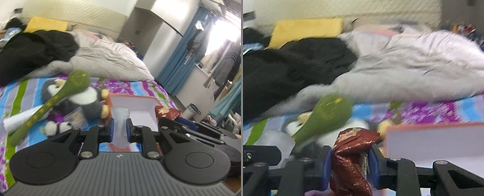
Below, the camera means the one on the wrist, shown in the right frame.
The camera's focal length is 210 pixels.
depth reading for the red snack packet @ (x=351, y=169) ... 12.9 centimetres
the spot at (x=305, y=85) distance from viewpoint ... 78.3 centimetres
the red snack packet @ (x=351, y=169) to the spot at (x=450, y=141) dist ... 46.4 centimetres
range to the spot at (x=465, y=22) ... 195.0 centimetres
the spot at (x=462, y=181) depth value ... 7.7 centimetres
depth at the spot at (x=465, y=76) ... 86.7 centimetres
